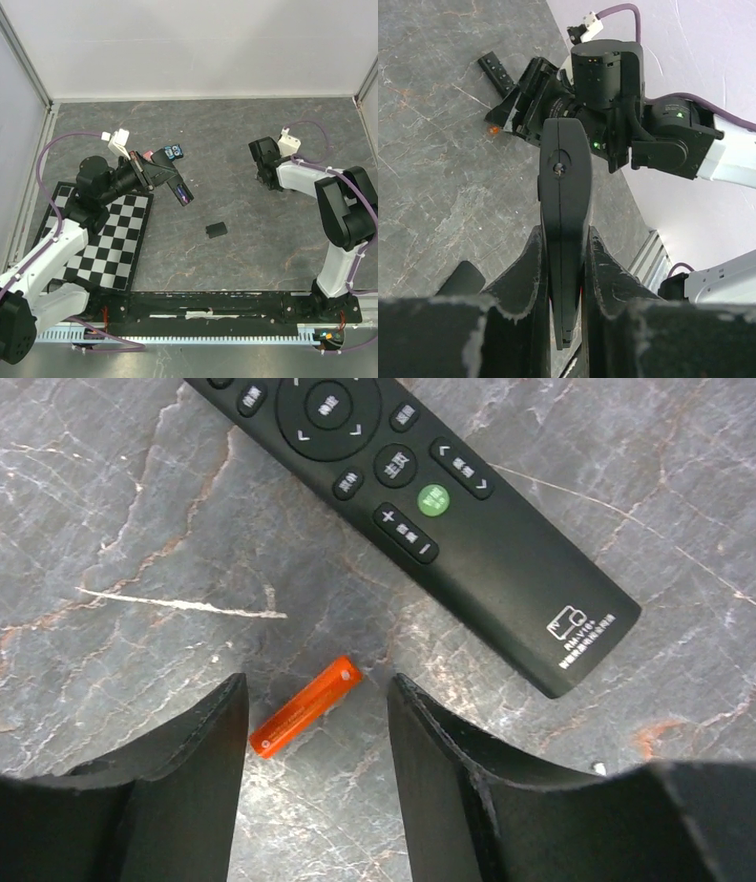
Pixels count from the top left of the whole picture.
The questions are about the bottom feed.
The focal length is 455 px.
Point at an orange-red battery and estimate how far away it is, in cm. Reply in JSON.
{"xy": [305, 707], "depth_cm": 14.9}
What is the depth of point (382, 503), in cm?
13.1
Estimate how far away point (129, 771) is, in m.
0.073
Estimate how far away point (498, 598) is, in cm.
13.6
